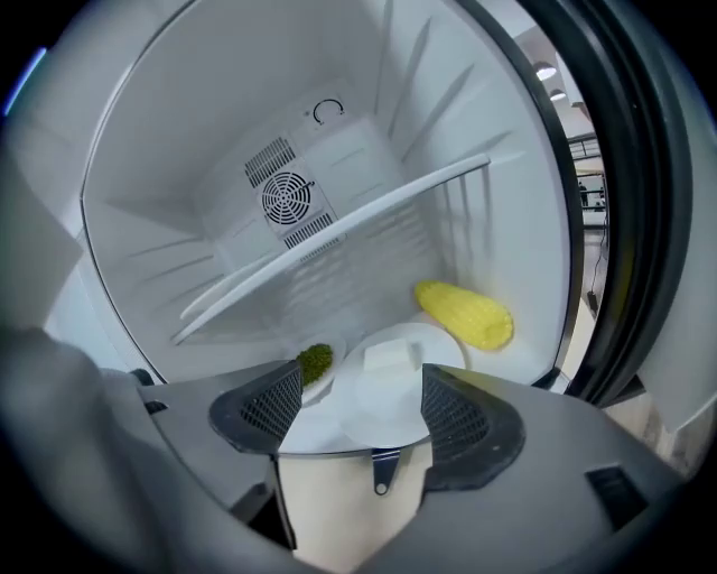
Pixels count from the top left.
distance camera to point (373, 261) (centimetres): 27.0
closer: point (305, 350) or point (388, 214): point (388, 214)
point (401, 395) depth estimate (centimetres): 14.8
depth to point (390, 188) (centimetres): 22.7
